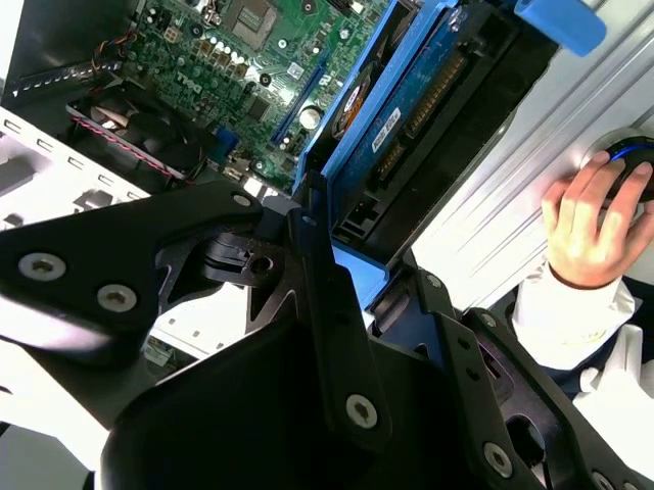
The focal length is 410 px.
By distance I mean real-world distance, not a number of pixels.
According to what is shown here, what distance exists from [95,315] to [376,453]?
47 mm

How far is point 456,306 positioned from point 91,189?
48.0 cm

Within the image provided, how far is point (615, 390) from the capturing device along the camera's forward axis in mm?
563

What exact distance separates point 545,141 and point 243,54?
31.7 cm

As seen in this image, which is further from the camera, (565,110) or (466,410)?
(565,110)

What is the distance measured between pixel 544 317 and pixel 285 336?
1.791 ft

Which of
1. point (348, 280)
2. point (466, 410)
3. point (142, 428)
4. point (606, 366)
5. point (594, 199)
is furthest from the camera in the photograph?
point (606, 366)

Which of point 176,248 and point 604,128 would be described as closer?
point 176,248

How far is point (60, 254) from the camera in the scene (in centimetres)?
6.8

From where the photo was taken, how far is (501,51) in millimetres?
105

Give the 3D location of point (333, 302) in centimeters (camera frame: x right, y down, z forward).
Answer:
(0.2, 1.3, 8.6)

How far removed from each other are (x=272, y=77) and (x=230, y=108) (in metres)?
0.054

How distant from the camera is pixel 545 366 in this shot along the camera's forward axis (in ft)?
1.928

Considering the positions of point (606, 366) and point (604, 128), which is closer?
point (604, 128)

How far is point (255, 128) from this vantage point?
415 millimetres

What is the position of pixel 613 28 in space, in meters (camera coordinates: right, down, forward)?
(0.260, -0.194, 0.361)

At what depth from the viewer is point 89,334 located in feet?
0.200

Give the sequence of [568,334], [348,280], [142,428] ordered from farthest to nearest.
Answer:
[568,334] → [348,280] → [142,428]

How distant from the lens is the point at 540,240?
47.9cm

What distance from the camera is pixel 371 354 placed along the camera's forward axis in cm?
7.7

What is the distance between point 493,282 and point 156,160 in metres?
0.419

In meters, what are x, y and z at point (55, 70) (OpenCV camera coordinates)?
(-0.210, -0.134, 0.311)

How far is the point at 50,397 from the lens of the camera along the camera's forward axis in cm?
6.3
